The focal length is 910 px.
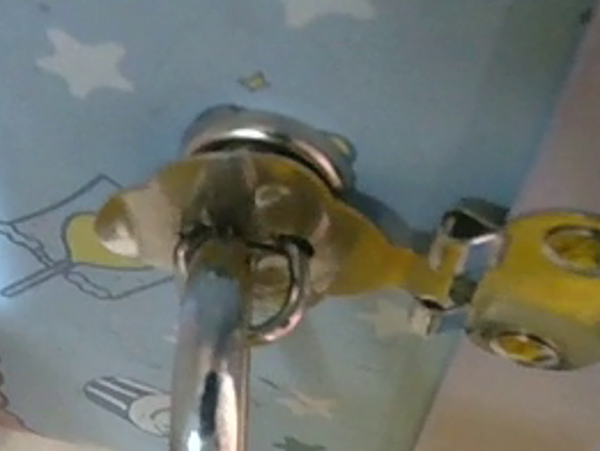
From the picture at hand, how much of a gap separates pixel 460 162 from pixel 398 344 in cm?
2.6

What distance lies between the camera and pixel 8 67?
61mm

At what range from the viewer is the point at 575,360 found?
0.075 meters

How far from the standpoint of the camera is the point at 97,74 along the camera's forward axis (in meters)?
0.060

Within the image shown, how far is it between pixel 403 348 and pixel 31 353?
0.149 feet

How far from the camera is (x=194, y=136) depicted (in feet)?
0.204

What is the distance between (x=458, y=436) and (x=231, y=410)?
35 mm

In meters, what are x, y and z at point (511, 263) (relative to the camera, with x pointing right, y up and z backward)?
(0.014, -0.003, -0.065)

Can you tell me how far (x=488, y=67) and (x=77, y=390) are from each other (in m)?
0.073

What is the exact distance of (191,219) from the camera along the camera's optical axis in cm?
6.7

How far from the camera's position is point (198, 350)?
0.064 m

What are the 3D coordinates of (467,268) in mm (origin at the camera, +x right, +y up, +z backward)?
(12, -3, -67)

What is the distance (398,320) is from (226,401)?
20 millimetres

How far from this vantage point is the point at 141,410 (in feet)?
0.357

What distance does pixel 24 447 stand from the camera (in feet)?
0.483

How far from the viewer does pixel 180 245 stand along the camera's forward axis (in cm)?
6.8

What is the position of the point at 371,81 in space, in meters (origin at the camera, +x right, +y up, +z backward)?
(0.004, 0.009, -0.056)
